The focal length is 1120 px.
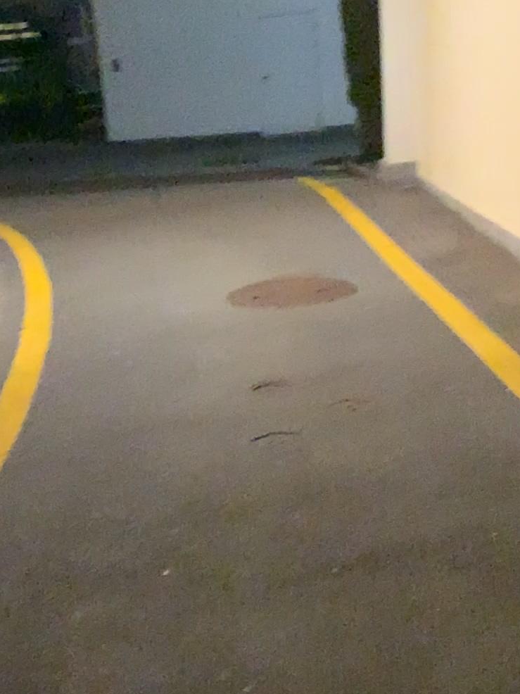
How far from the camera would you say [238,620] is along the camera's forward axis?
2.88m

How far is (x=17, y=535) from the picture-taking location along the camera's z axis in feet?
11.4

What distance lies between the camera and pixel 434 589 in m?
2.97

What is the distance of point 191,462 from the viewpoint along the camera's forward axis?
4.00 m

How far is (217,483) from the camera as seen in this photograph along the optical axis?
380cm

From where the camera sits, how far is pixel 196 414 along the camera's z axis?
4.47m

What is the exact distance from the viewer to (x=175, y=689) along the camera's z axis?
2586mm

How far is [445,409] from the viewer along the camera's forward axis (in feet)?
14.3

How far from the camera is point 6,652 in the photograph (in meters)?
2.82
